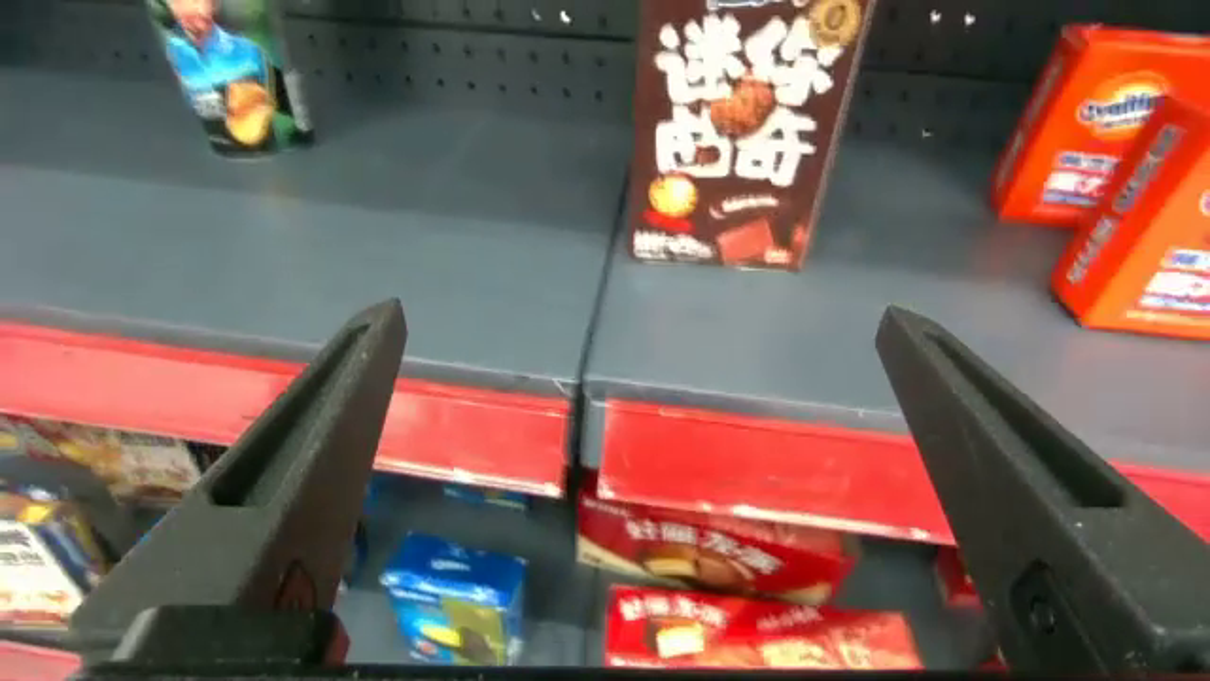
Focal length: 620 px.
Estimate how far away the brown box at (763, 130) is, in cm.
25.5
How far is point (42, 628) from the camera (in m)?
0.547
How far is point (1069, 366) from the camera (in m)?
0.251
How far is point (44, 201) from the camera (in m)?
0.333
